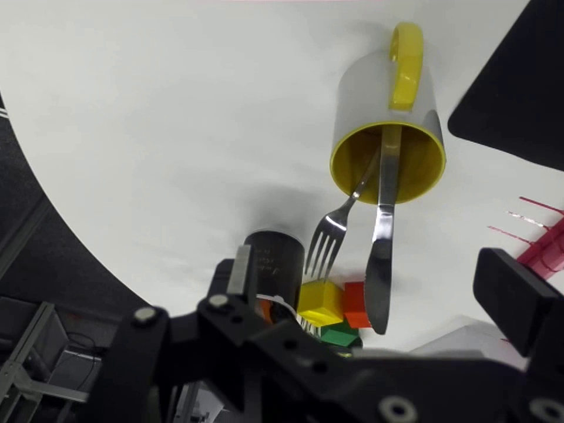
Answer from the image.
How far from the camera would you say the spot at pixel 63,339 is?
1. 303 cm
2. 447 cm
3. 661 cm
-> 1. 303 cm
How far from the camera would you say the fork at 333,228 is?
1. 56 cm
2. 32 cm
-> 2. 32 cm
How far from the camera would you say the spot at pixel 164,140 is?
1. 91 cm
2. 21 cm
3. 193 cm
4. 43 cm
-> 4. 43 cm
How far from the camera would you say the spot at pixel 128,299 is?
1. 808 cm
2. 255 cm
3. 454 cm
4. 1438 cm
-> 2. 255 cm
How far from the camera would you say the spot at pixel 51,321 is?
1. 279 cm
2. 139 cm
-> 1. 279 cm
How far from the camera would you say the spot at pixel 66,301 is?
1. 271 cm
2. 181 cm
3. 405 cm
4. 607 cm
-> 1. 271 cm
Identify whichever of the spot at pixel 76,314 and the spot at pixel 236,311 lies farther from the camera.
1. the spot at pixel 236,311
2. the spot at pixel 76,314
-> 2. the spot at pixel 76,314
